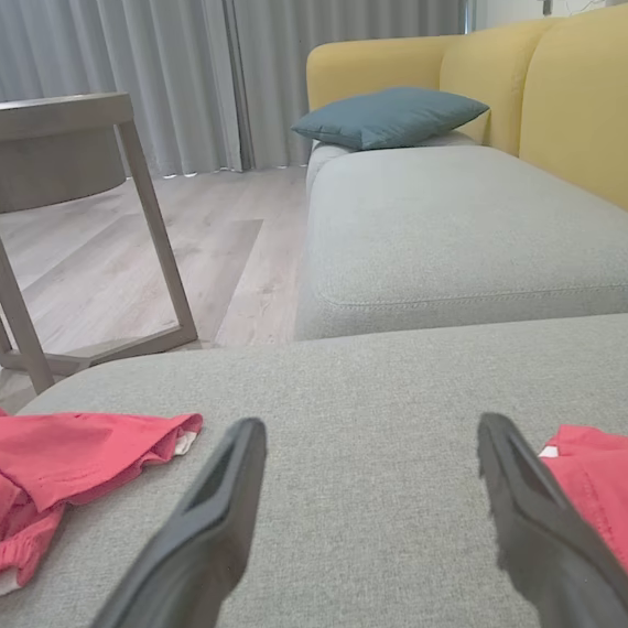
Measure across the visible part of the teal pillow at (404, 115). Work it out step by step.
True span ≈ 58.6 cm
Opposite edges: (304, 136), (479, 101)
Span in pixels = √((479 − 304)² + (136 − 101)²) = 178 px
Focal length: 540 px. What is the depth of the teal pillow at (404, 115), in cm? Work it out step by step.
Distance = focal length × true span ÷ span in pixels = 540 × 58.6 ÷ 178 = 177.8 cm
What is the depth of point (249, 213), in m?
2.563
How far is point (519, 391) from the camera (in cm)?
38.0
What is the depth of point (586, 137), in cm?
115.4
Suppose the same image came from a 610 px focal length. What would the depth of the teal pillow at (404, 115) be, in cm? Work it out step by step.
Distance = focal length × true span ÷ span in pixels = 610 × 58.6 ÷ 178 = 200.8 cm
